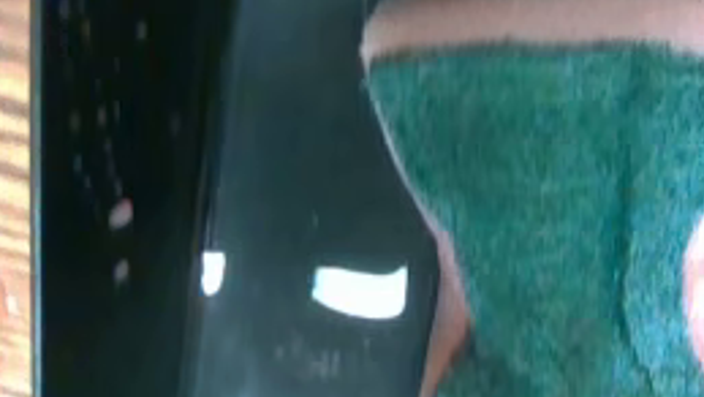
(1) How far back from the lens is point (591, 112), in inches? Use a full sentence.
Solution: Along the camera's viewing axis, point (591, 112) is 4.1 in out.
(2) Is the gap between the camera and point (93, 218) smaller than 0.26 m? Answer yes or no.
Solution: yes
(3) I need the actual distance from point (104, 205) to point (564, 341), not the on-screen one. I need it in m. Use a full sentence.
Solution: The real-world distance between point (104, 205) and point (564, 341) is approximately 0.066 m.
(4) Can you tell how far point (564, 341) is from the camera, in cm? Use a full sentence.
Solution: The camera sees point (564, 341) at a depth of 12.2 cm.
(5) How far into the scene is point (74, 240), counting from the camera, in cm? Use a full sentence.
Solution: From the lens, point (74, 240) is about 12.4 cm away.
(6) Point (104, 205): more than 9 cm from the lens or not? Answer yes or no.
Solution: yes
